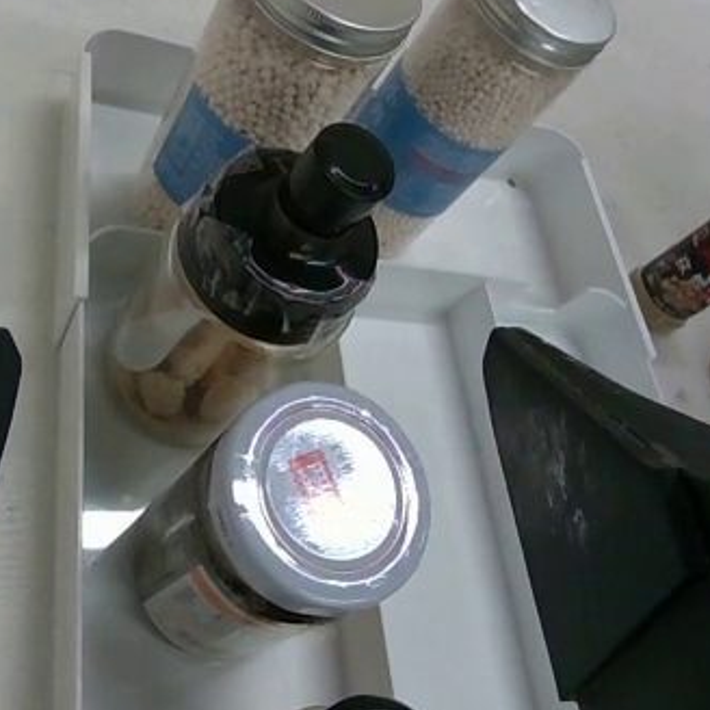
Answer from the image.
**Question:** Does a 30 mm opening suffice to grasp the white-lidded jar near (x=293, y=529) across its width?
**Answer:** no

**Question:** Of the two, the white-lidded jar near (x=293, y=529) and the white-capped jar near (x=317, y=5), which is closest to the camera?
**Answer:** white-lidded jar

